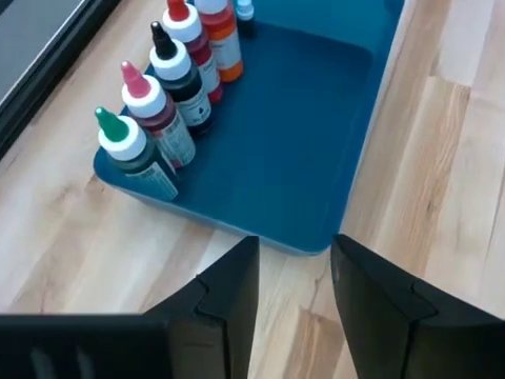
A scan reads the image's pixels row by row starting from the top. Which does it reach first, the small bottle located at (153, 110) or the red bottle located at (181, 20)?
The red bottle
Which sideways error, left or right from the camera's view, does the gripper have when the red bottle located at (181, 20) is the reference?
Right
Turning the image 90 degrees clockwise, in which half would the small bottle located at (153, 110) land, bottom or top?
Top
